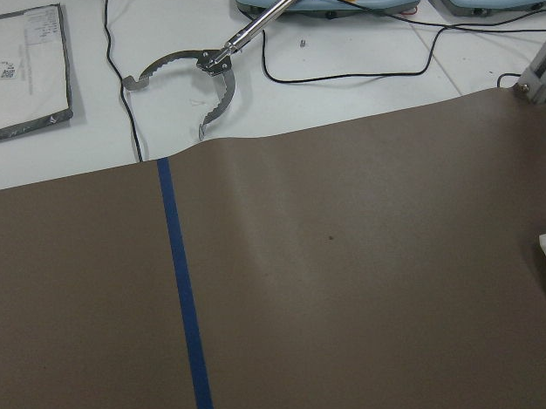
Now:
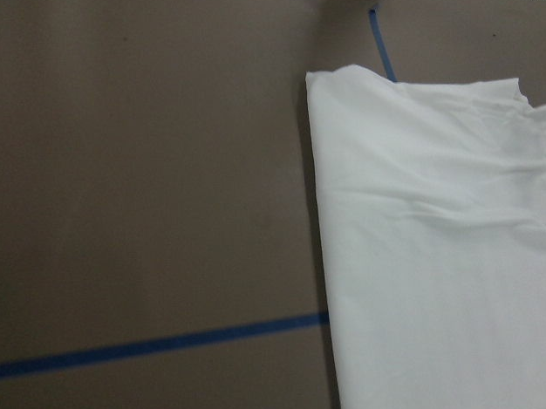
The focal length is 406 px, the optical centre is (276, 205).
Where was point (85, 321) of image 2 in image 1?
out of view
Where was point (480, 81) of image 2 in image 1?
out of view
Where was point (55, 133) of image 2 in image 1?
[274, 350]
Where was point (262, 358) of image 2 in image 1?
out of view
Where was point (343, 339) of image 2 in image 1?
out of view
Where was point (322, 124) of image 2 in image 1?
out of view
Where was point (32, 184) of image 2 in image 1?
out of view
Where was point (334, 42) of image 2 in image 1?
[534, 155]
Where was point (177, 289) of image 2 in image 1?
out of view
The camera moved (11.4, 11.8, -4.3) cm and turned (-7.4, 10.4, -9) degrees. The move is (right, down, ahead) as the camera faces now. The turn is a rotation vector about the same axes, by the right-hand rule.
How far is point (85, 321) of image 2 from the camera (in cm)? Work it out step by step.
Match in image 1: out of view, so can't triangulate
Depth by eye ≈ 28.2 cm
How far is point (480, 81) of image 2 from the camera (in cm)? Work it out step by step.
Match in image 1: out of view, so can't triangulate
Depth by eye ≈ 49.3 cm
